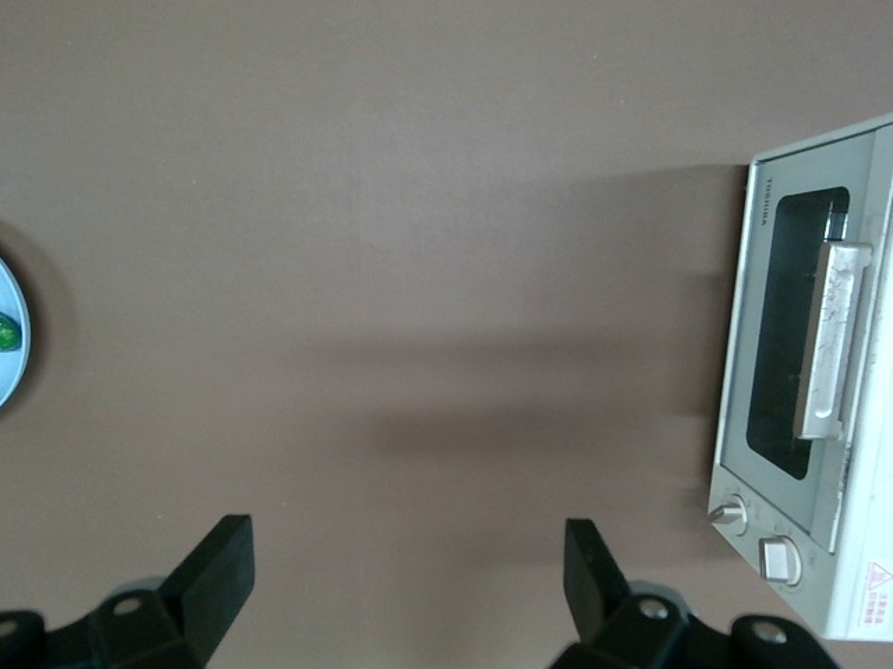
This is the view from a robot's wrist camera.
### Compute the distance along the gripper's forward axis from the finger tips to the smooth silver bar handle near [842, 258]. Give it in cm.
20.6cm in the pointing direction.

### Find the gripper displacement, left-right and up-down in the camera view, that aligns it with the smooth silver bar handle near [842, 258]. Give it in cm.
Shift 26.3cm to the right and 7.8cm up.

